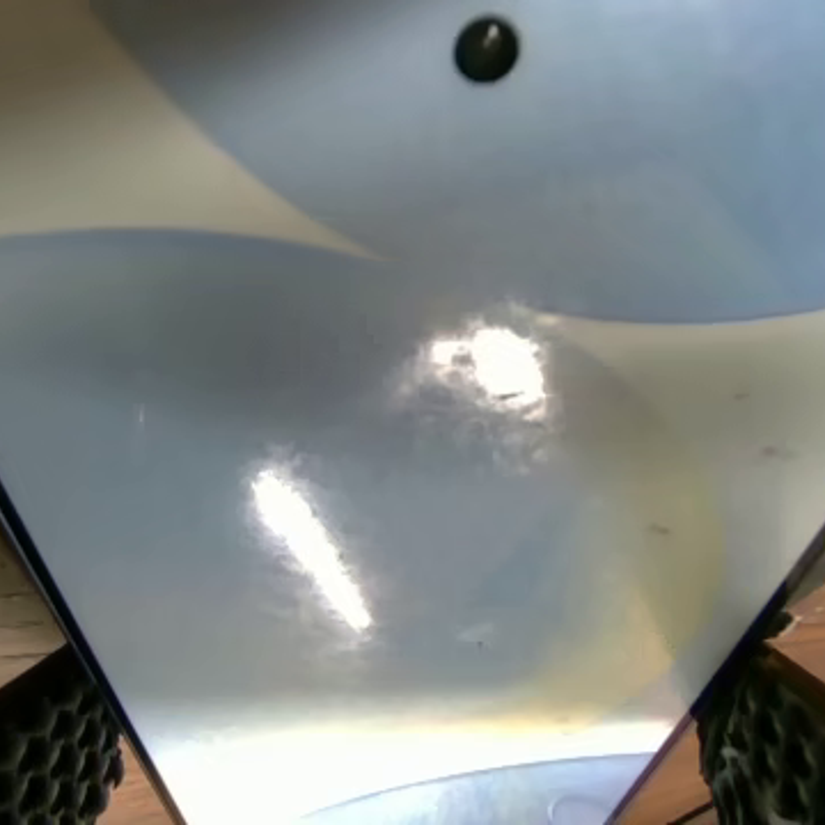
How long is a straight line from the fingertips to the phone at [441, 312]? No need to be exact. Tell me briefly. approx 6 centimetres
